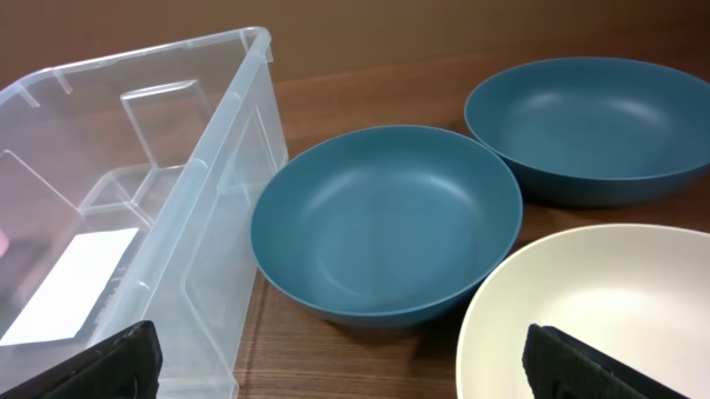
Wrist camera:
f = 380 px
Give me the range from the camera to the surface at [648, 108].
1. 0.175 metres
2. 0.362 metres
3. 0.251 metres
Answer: 2
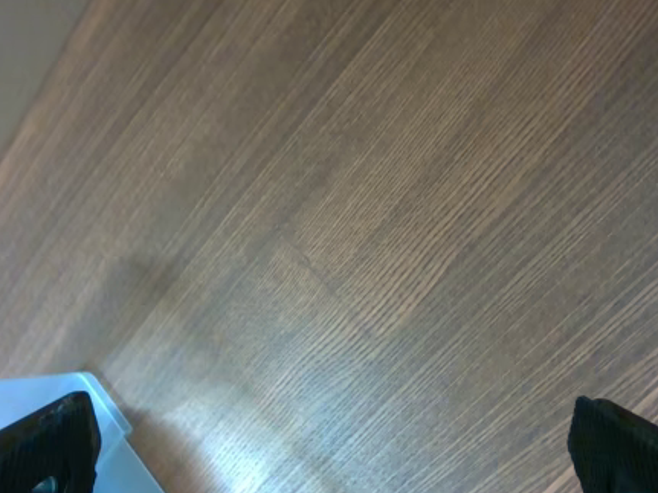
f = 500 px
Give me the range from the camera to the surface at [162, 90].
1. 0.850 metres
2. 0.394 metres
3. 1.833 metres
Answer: 2
